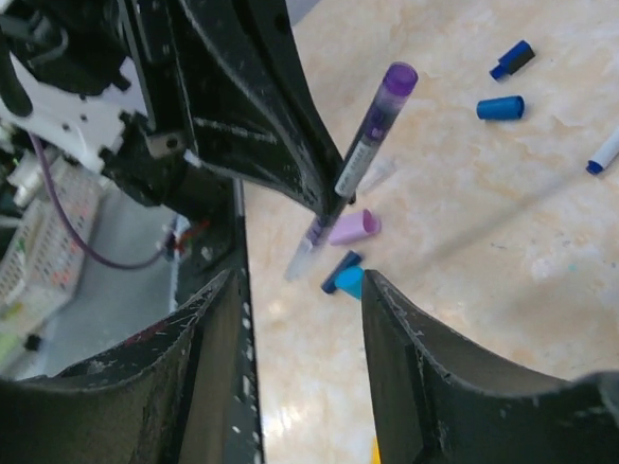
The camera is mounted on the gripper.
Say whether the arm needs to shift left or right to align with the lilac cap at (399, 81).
right
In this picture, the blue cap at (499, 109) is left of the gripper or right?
right
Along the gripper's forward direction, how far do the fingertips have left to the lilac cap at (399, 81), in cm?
3.2
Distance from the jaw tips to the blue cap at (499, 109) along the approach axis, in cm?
19.5
